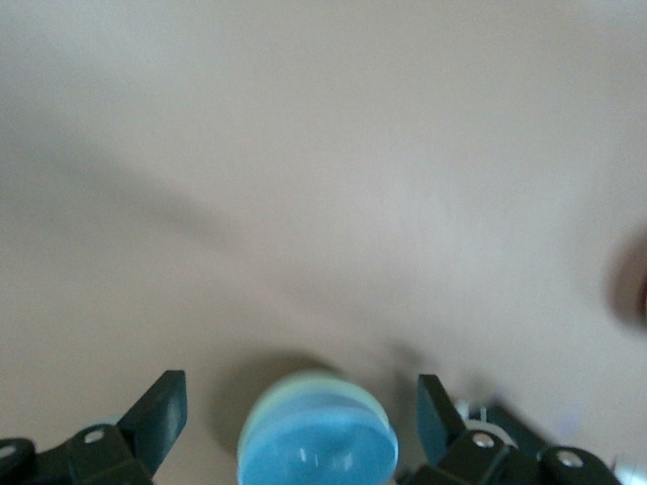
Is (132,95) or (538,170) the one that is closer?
(132,95)

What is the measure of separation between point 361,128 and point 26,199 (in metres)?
0.268

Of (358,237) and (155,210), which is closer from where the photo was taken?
(155,210)

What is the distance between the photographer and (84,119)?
0.291 m

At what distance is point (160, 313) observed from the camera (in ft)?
1.100

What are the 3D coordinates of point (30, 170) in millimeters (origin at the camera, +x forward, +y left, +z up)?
(293, 223, 58)

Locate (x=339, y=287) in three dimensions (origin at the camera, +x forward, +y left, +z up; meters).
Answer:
(0.357, -0.011, -0.037)

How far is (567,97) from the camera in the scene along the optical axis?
13.84 inches

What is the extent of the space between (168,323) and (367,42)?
0.288 metres

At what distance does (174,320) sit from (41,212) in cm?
13.2

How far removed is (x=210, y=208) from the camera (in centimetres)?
32.2

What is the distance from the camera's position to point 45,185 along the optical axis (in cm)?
29.7

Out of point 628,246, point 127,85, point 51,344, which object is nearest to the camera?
point 127,85

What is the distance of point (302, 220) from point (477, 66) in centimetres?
19.9

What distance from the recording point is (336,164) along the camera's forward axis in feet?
1.086

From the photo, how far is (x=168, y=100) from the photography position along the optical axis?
0.298 meters

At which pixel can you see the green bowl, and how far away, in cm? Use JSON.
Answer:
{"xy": [265, 405], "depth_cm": 30.5}

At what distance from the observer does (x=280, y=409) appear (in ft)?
0.919
